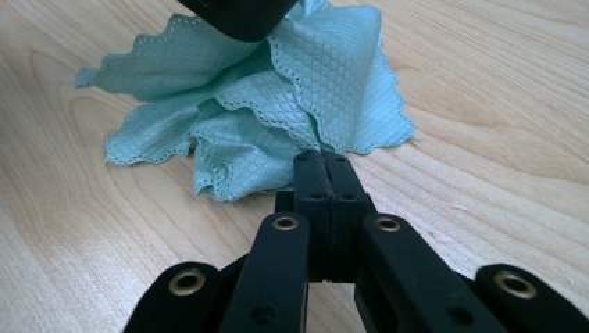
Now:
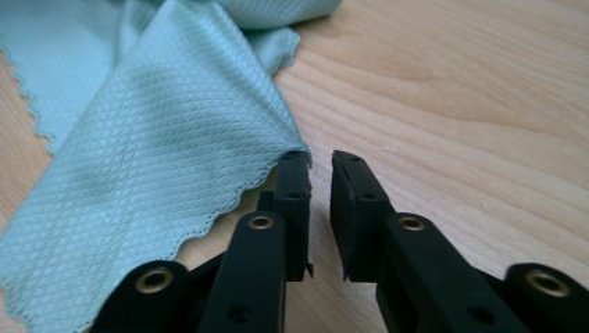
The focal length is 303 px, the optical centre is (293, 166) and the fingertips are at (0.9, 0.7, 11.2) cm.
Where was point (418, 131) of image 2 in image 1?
[489, 186]
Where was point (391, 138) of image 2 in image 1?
[458, 192]
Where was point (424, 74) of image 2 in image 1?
[491, 119]
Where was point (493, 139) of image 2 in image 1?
[574, 200]
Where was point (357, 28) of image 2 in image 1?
[415, 62]
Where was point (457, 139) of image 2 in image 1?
[533, 198]
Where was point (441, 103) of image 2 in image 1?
[511, 154]
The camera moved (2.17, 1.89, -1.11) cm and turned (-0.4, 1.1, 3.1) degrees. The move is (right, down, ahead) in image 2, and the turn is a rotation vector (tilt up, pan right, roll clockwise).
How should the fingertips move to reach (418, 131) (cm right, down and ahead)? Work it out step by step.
Match in image 1: (489, 186)
Lens distortion: small
Without the rotation = (489, 186) rotated by (0.4, -1.1, -3.1) degrees = (482, 173)
Shift in x = 482 - 418 = 64 px
Pixels from centre = 482 - 293 = 189 px
Depth = (focal length * move right - pixels from centre * move ahead) / shift = (303 * 2.17 - 189 * (-1.11)) / 64 = (657.51 - (-209.79)) / 64 = 867.3 / 64 = 13.6 cm
Right of the camera = (x - centre x) * depth / focal length = (418 - 293) * 13.6 / 303 = 5.6 cm
Down from the camera = (y - centre y) * depth / focal length = (131 - 166) * 13.6 / 303 = -1.6 cm
From the fingertips = (right, down, depth) - fingertips = (5.6, -1.6, 13.6) - (0.9, 0.7, 11.2) = (4.7, -2.3, 2.4) cm
Is that point where the fingertips would close? no
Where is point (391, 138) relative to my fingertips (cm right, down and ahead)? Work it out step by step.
Match in image 1: (458, 192)
Lens distortion: small
Without the rotation = (458, 192) rotated by (0.4, -1.1, -3.1) degrees = (452, 181)
Shift in x = 452 - 391 = 61 px
Pixels from centre = 452 - 293 = 159 px
Depth = (focal length * move right - pixels from centre * move ahead) / shift = (303 * 2.17 - 159 * (-1.11)) / 61 = (657.51 - (-176.49)) / 61 = 834 / 61 = 13.7 cm
Right of the camera = (x - centre x) * depth / focal length = (391 - 293) * 13.7 / 303 = 4.4 cm
Down from the camera = (y - centre y) * depth / focal length = (138 - 166) * 13.7 / 303 = -1.3 cm
From the fingertips = (right, down, depth) - fingertips = (4.4, -1.3, 13.7) - (0.9, 0.7, 11.2) = (3.5, -2.0, 2.5) cm
Is that point where the fingertips would close? no
